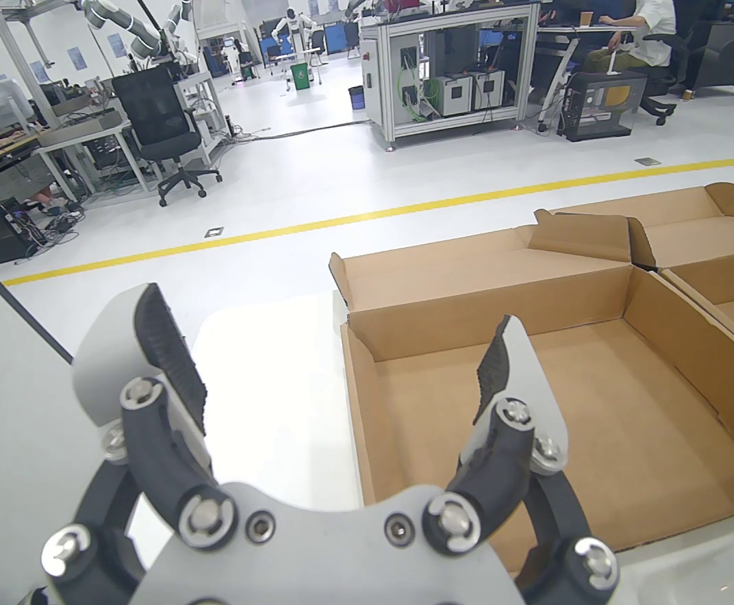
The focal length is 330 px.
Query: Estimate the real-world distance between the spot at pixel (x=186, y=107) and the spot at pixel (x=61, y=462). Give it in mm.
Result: About 3170 mm.
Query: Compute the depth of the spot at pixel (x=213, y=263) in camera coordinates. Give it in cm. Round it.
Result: About 186 cm.
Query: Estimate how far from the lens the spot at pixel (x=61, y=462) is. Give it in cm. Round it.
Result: About 41 cm.
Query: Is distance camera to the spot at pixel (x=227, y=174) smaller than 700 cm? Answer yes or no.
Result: Yes.
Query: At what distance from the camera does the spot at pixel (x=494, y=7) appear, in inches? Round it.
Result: About 95 in.
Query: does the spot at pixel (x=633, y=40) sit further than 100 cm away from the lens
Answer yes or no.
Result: Yes.
